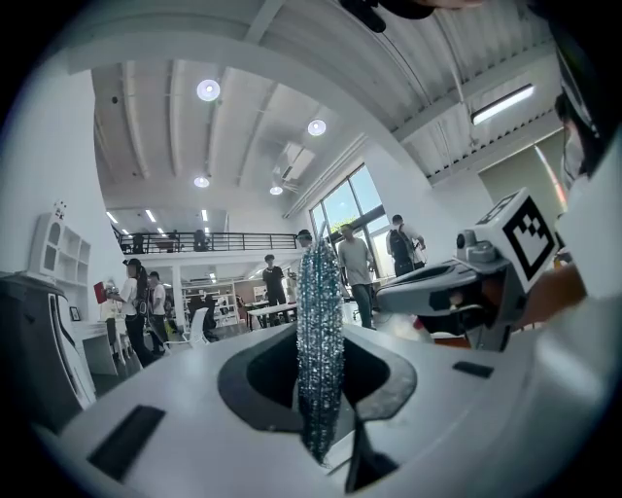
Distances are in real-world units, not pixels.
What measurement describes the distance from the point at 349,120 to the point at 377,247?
11.182 ft

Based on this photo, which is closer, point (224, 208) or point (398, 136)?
point (398, 136)

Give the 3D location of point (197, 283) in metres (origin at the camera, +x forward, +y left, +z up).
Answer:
(4.025, 3.830, -1.163)

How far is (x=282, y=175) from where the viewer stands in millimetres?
4253

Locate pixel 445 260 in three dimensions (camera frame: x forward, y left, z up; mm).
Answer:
(2448, -2804, -246)

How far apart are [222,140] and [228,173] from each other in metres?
1.35

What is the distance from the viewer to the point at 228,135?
129.52 inches

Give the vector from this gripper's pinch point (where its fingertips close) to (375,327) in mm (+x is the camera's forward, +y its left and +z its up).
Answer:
(2208, -1117, -1368)

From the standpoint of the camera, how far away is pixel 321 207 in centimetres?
541.2

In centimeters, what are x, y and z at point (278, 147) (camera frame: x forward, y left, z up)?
(402.5, 110.5, 323.1)

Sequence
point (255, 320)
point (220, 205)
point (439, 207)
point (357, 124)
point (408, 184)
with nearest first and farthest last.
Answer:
point (357, 124), point (439, 207), point (408, 184), point (255, 320), point (220, 205)

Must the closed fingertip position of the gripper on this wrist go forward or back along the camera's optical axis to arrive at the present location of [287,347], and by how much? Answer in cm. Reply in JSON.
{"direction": "back", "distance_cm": 3.6}

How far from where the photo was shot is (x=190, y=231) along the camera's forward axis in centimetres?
422.0

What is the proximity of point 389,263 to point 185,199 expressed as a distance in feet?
22.55

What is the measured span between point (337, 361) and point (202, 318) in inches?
79.86

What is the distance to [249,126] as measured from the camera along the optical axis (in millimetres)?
3249

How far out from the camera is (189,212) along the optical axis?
410.4cm

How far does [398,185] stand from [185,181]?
263.80 inches

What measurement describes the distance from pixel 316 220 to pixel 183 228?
4951 millimetres

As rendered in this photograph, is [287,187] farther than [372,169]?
Yes

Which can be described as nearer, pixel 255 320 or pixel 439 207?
pixel 439 207

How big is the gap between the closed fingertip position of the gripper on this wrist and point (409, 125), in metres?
2.33

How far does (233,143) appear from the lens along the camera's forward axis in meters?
3.58

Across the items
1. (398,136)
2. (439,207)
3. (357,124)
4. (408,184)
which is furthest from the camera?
(408,184)

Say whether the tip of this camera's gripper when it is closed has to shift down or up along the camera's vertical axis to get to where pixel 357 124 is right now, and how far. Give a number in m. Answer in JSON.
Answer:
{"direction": "up", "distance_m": 1.315}

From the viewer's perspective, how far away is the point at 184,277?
383.3cm

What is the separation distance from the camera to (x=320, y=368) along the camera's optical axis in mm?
61
